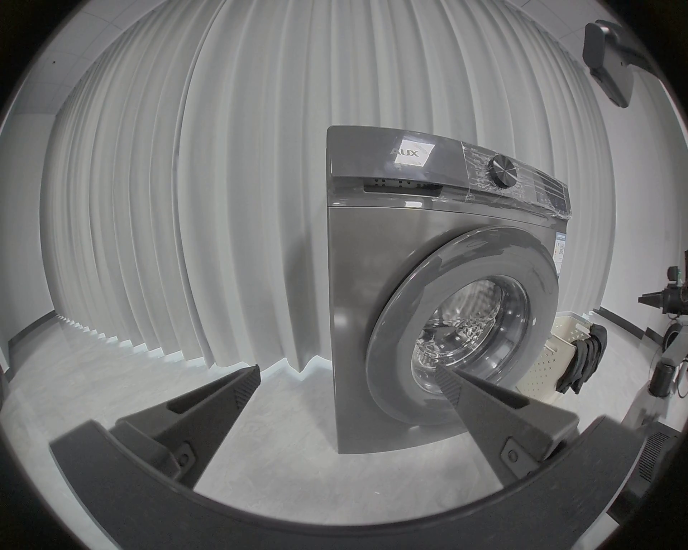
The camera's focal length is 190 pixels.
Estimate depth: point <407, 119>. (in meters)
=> about 0.641 meters
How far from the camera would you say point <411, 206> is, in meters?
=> about 0.257 meters
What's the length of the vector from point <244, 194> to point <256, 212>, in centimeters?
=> about 8.4 centimeters
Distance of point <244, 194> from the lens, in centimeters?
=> about 60.7 centimeters
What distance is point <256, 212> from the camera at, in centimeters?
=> about 64.3 centimeters
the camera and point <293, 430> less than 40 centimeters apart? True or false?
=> false
